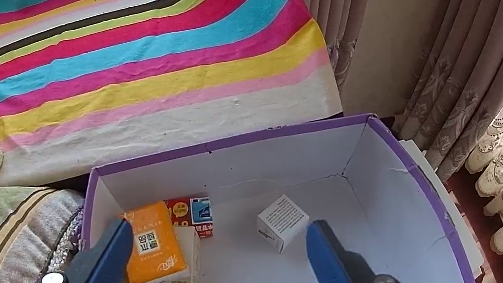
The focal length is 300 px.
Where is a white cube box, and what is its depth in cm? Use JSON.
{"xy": [281, 223], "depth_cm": 29.3}
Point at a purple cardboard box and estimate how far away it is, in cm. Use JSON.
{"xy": [450, 229], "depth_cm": 20.0}
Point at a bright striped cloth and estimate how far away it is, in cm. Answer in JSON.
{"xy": [121, 70], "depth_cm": 36.5}
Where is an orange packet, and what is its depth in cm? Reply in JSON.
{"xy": [152, 248], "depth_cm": 24.0}
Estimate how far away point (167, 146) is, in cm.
27.9
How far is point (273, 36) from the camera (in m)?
0.379
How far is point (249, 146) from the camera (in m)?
0.286
